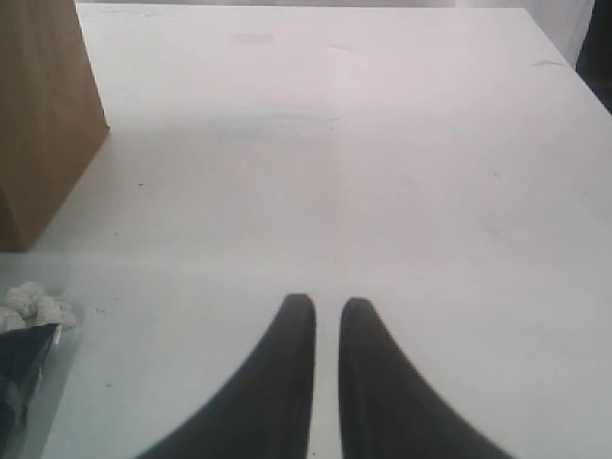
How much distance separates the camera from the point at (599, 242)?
0.365 m

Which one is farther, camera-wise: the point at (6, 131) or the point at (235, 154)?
the point at (235, 154)

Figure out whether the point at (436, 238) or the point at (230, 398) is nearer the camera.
the point at (230, 398)

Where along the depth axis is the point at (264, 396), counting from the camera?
0.081 m

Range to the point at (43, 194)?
0.380 m

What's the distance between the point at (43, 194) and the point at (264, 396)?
0.343 m

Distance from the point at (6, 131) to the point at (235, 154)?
0.163 m

